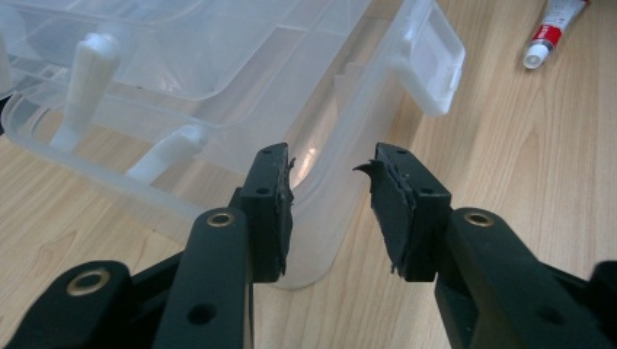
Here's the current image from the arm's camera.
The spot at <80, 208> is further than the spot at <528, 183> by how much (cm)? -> 4.4 cm
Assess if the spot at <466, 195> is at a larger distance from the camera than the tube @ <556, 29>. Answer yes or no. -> no
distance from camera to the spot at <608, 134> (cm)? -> 22.8 cm
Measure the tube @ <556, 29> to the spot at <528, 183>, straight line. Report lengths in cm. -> 16.4 cm
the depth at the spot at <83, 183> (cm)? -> 27.3 cm
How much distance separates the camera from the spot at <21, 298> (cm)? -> 21.9 cm
